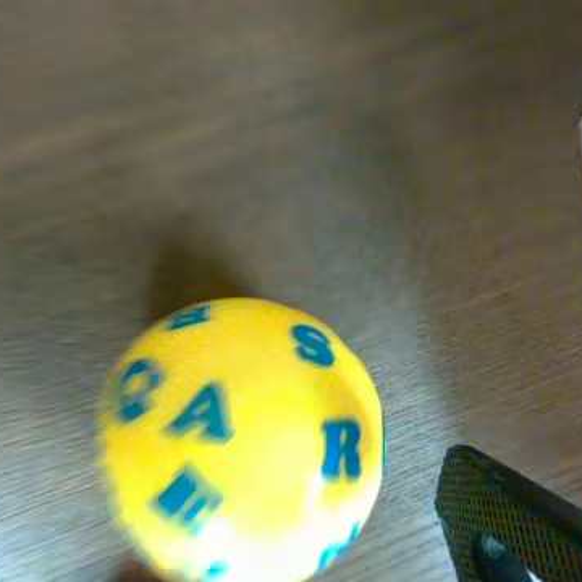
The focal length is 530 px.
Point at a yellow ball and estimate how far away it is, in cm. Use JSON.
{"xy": [244, 437], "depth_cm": 9.8}
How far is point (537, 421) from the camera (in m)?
0.17
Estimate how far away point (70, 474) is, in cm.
16.4
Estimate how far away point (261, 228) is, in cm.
15.3
